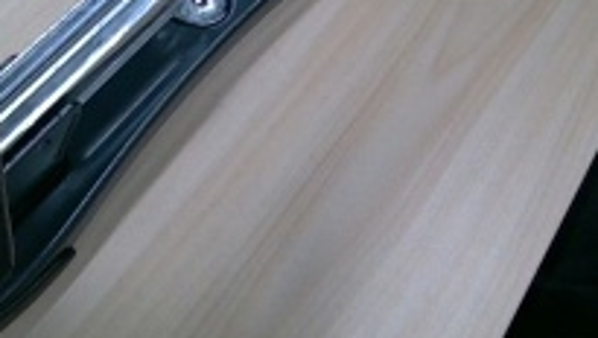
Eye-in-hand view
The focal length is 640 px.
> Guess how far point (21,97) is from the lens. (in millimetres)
155 millimetres
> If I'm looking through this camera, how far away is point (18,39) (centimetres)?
20.4 centimetres
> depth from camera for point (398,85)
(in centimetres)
22.9 centimetres
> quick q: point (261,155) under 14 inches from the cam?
yes
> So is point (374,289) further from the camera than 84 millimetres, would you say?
yes
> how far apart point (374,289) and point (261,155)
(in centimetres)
5.6 centimetres
